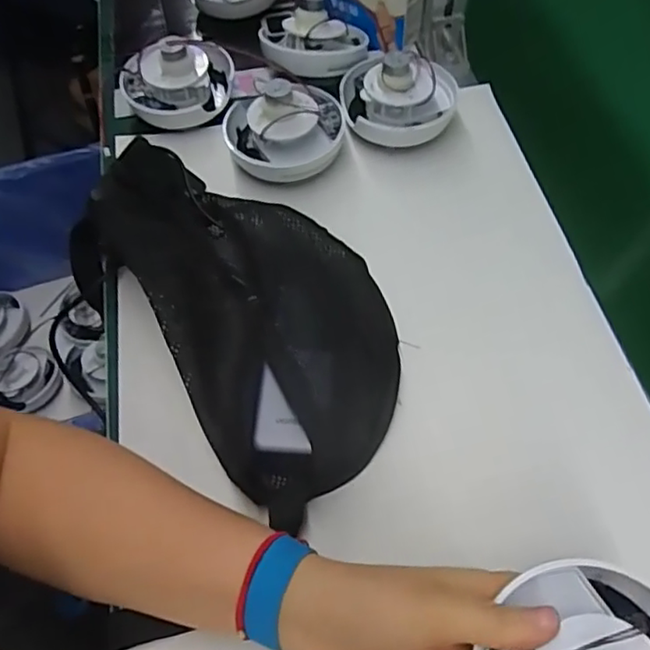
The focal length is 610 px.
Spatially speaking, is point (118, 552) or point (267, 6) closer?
point (118, 552)

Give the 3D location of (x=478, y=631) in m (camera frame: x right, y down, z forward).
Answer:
(0.070, 0.139, 0.278)

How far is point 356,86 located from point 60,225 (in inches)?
19.50

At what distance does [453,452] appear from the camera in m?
0.442

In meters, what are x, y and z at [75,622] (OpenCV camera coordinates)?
(-0.187, 0.224, 0.460)

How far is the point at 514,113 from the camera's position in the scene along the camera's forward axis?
1.011 metres

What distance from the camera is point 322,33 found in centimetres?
57.3

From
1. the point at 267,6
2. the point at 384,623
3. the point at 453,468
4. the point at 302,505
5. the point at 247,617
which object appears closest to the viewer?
the point at 384,623

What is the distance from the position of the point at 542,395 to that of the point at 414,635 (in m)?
0.225

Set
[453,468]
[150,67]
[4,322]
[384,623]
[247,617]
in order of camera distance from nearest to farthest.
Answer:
[384,623]
[247,617]
[453,468]
[150,67]
[4,322]

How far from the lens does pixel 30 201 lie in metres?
0.787

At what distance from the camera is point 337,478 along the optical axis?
408 millimetres

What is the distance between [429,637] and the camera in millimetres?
282

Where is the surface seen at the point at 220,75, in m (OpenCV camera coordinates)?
(-0.101, -0.242, 0.596)

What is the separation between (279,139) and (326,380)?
9.09 inches

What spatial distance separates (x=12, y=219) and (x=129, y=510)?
60.8 centimetres

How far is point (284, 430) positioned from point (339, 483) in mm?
61

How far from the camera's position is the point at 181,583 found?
0.328 meters

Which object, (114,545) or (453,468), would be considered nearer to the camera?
(114,545)

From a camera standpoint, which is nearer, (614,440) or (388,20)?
(614,440)

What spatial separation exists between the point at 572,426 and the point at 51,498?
0.344 metres

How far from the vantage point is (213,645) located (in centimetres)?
36.1

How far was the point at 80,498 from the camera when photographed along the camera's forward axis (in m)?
0.327
